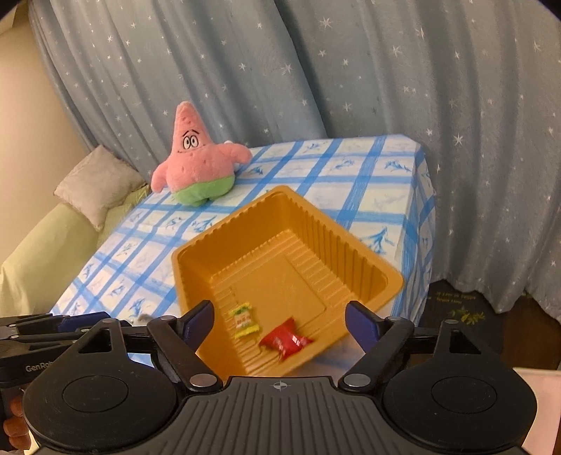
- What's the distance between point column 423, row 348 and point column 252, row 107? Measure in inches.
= 35.8
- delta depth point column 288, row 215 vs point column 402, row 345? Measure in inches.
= 13.4
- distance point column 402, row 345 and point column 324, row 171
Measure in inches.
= 20.1
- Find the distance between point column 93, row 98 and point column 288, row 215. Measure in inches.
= 55.8
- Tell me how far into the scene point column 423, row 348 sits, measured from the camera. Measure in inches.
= 3.0
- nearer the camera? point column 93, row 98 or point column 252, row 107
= point column 252, row 107
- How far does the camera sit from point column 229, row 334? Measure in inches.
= 12.4
